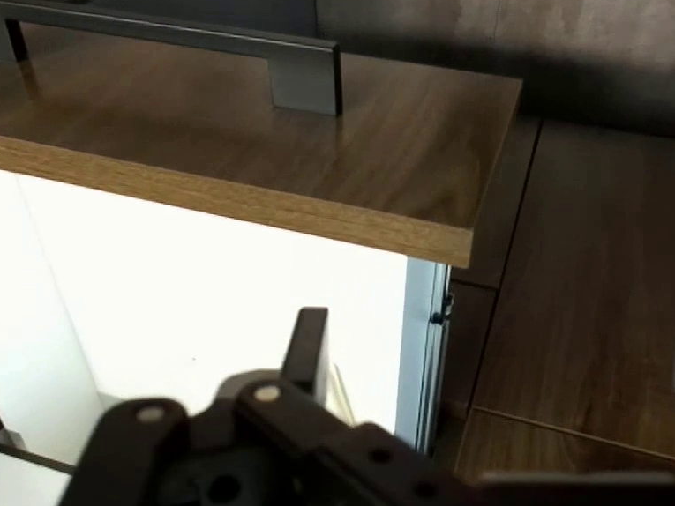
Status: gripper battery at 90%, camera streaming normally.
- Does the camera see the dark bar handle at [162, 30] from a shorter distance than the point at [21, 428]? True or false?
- True
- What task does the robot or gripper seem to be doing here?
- Reaching into an open drawer
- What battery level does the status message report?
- 90%
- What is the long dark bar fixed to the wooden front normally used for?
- Pulling the drawer open or closed
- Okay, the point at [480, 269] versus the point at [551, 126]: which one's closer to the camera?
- The point at [480, 269]
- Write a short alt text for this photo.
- A dark gripper hovers over an open, white-lined drawer with a wood-look front.
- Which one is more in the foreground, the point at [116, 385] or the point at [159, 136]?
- The point at [159, 136]
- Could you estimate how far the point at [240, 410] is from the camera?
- 0.112 meters
